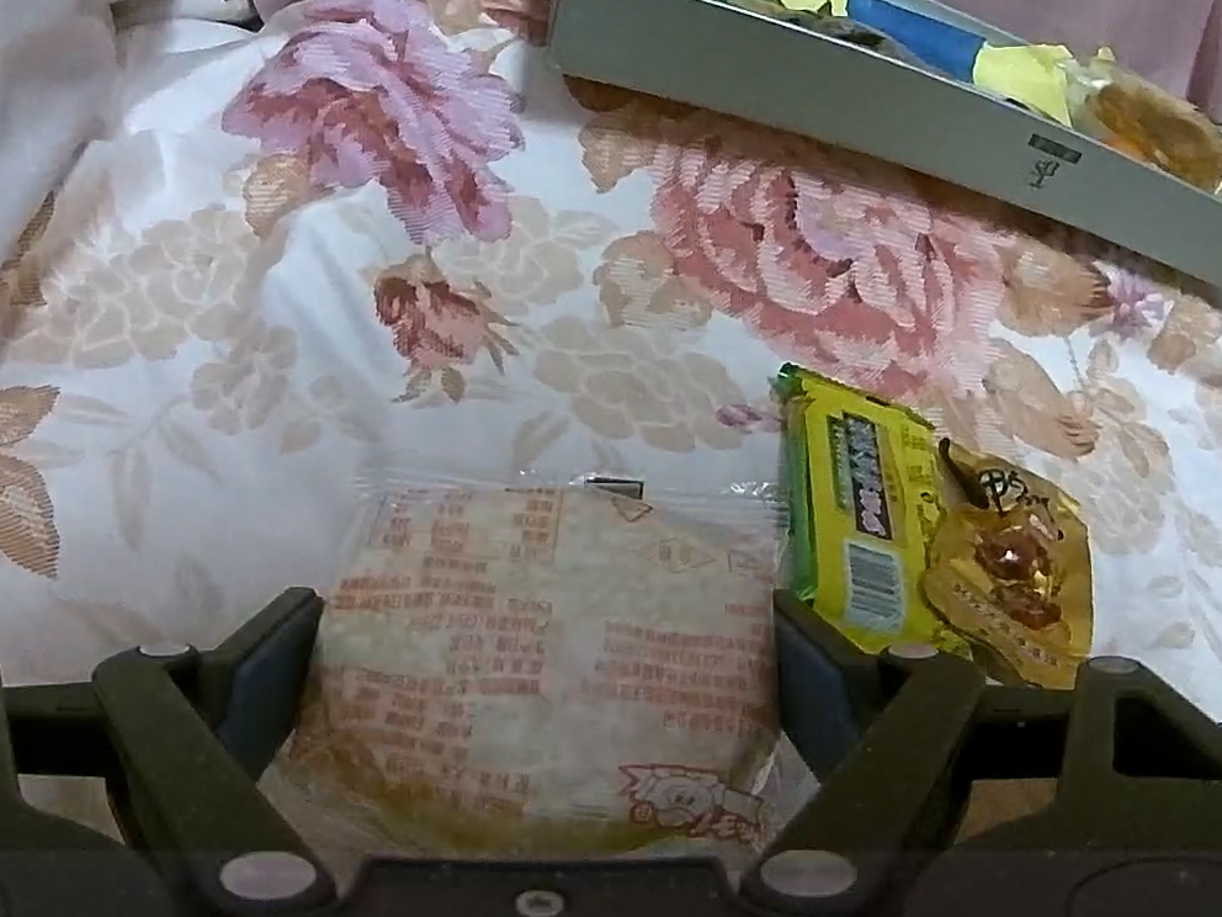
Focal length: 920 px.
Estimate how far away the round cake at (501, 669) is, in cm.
12.4
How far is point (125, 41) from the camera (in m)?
0.32
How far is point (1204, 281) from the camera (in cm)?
34.1
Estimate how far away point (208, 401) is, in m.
0.23
